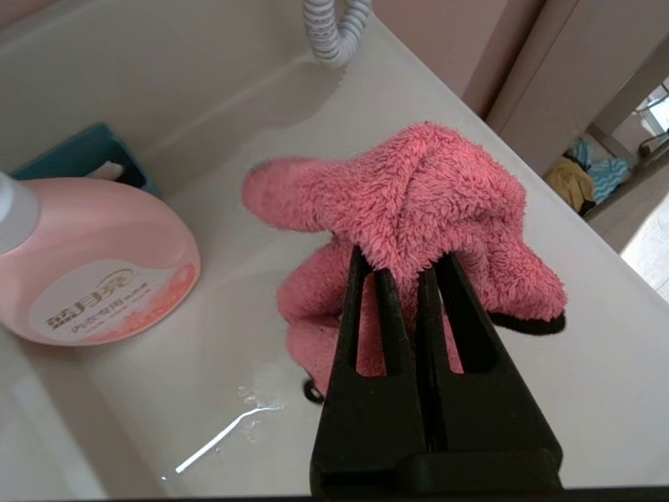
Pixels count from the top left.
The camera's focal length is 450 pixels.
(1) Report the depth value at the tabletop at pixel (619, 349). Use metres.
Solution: Estimated at 0.324 m.
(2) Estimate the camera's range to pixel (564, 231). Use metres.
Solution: Around 0.354 m.
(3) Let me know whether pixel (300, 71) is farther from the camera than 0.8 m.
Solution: no
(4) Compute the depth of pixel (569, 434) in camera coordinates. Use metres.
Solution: 0.309 m.
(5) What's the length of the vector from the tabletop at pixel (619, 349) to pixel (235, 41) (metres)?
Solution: My estimate is 0.388 m.
